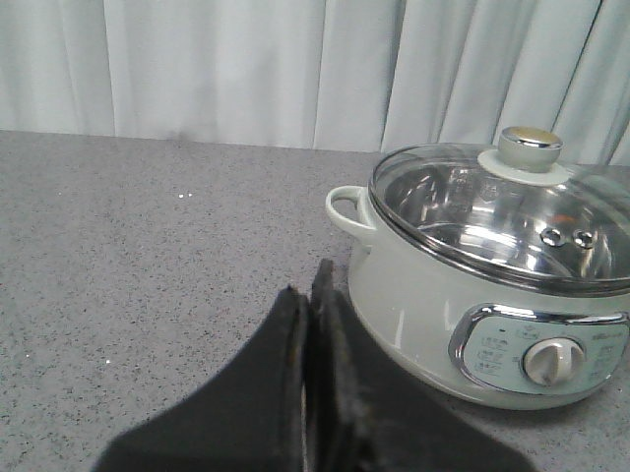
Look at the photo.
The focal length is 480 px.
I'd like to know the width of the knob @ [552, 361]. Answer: Looks like 41 mm.
